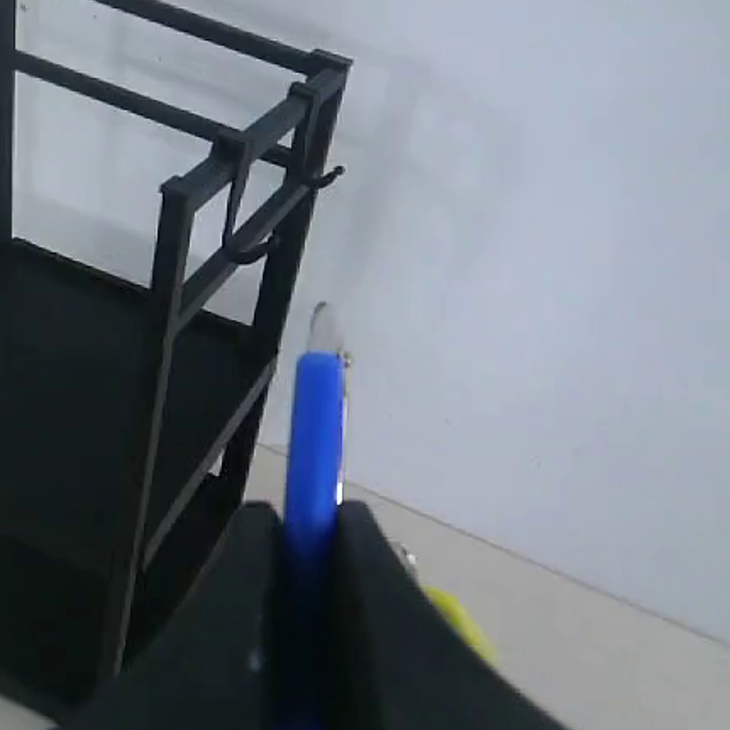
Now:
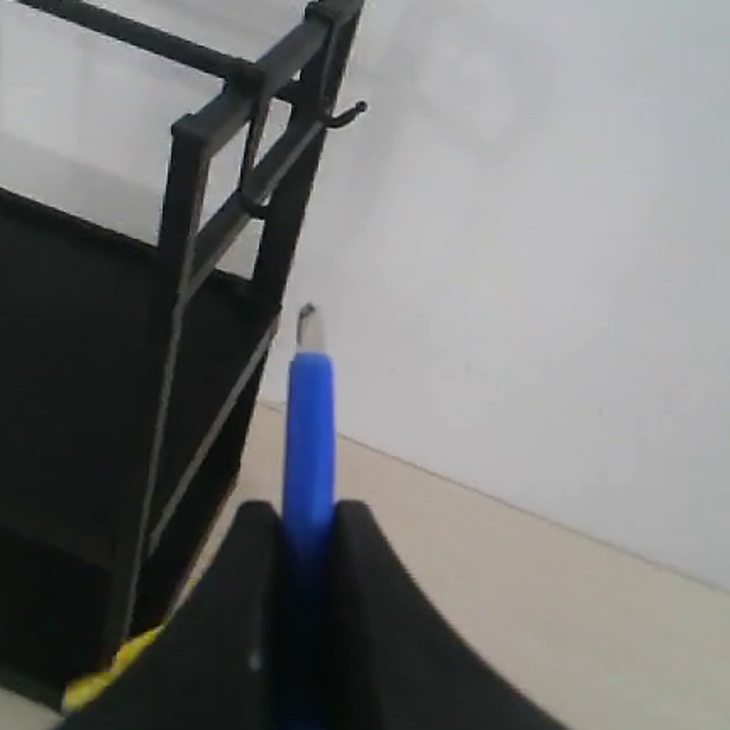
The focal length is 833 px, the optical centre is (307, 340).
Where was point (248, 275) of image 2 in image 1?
[248, 322]
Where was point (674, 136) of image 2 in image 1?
[633, 199]
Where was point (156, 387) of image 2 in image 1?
[150, 408]
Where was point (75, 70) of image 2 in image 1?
[99, 139]
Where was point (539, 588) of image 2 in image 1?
[526, 626]
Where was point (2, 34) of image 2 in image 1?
[36, 110]
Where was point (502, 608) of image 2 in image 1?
[488, 644]
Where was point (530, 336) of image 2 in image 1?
[513, 382]
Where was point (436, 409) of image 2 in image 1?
[428, 451]
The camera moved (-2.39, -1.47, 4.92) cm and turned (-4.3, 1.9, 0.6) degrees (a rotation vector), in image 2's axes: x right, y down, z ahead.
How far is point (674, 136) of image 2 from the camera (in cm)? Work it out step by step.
Match in image 1: (633, 199)
Lens distortion: small
Corrected for the turn = (633, 199) rotated by (4.3, -1.9, -0.6) degrees = (605, 133)
Parallax in x = 605 - 674 = -69 px
Pixels from centre = 605 - 307 = 298 px
Depth = (focal length * move right - pixels from centre * move ahead) / parallax = (833 * (-2.39) - 298 * 4.92) / (-69) = (-1990.87 - 1466.16) / (-69) = -3457.03 / (-69) = 50.1 cm
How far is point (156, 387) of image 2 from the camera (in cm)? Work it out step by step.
Match in image 1: (150, 408)
Lens distortion: small
Corrected for the turn = (150, 408) rotated by (4.3, -1.9, -0.6) degrees = (122, 347)
Parallax in y = 347 - 387 = -40 px
Pixels from centre = 347 - 340 = 7 px
Depth = (focal length * move down - pixels from centre * move ahead) / parallax = (833 * (-1.47) - 7 * 4.92) / (-40) = (-1224.51 - 34.44) / (-40) = -1258.95 / (-40) = 31.5 cm
